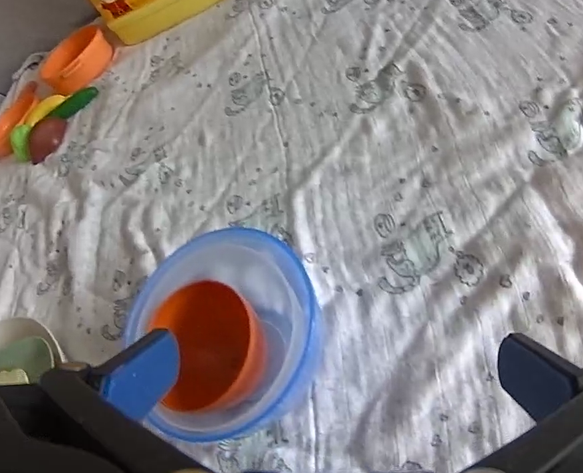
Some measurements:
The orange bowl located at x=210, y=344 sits 22.9 cm from the camera.
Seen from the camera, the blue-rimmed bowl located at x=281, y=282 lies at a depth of 22.0 cm.
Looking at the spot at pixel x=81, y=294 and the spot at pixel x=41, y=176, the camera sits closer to the spot at pixel x=81, y=294.
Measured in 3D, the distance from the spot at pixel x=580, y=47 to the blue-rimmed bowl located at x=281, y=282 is 24.0 cm.
